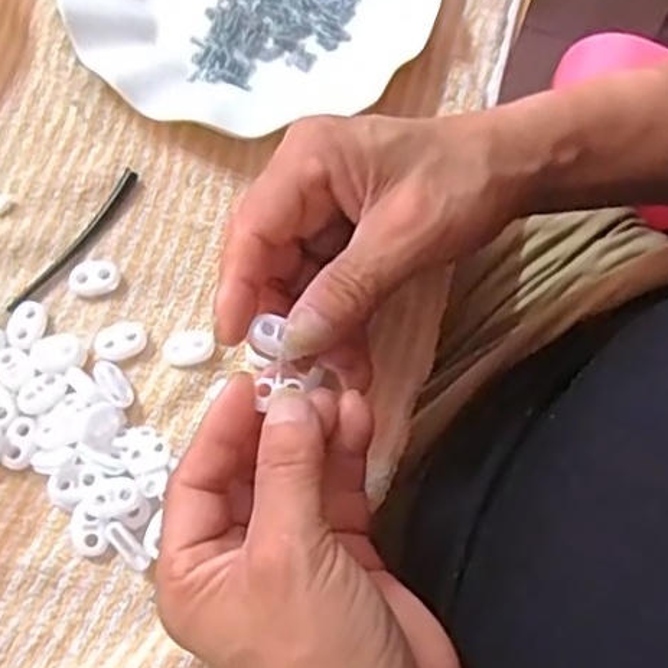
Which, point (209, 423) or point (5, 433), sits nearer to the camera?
point (209, 423)

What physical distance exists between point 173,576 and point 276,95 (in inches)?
9.38

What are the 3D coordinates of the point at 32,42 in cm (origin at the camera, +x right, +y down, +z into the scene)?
(-15.5, -14.8, 42.2)

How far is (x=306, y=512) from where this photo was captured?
24.8cm

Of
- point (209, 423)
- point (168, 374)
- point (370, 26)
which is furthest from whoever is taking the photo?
point (370, 26)

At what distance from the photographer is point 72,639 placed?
1.021 ft

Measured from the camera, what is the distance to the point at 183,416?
34.6cm

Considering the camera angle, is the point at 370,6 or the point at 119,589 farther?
the point at 370,6

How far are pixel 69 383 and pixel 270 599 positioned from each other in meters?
0.152

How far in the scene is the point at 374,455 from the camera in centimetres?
34.3

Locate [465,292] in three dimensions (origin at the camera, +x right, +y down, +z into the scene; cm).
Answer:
(6.8, -2.1, 43.6)

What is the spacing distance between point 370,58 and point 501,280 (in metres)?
0.128

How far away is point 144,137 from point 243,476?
0.188 metres

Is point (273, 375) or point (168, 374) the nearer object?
point (273, 375)

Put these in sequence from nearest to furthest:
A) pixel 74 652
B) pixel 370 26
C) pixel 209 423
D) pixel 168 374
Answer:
pixel 209 423 < pixel 74 652 < pixel 168 374 < pixel 370 26

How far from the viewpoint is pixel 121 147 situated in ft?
1.305

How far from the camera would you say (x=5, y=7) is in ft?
1.418

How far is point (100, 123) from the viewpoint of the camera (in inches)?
15.85

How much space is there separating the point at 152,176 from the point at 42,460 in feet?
0.478

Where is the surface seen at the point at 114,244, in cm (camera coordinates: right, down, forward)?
(-10.2, -4.1, 37.7)

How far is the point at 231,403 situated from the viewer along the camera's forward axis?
0.922 feet

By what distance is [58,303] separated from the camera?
36.7 centimetres
